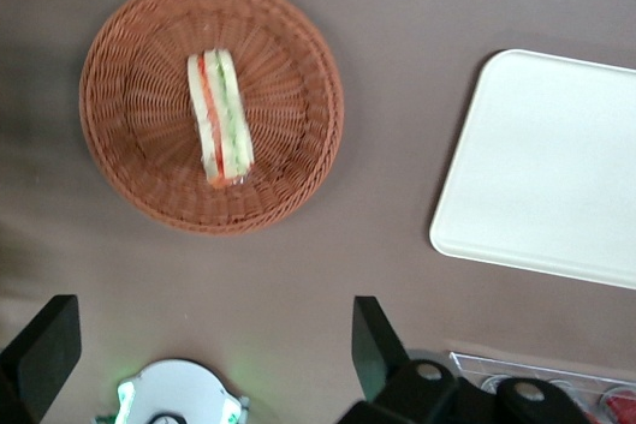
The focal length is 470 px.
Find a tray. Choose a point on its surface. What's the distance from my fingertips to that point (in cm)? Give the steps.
Where the fingertips would meet: pixel (219, 303), depth ~ 16.3 cm
Tray: pixel (546, 172), depth ~ 56.0 cm
Forward = object depth - fingertip depth = 56.0 - 16.3 = 39.7 cm
Right of the fingertips ~ 36.5 cm
Down from the fingertips ~ -3.0 cm
Straight-line distance = sqrt(forward**2 + right**2 + down**2) = sqrt(39.7**2 + 36.5**2 + (-3.0)**2) = 54.0 cm
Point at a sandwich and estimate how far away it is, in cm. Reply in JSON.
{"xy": [218, 117], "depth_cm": 47.5}
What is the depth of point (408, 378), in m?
0.102
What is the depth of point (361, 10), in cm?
51.8
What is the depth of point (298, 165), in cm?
54.8
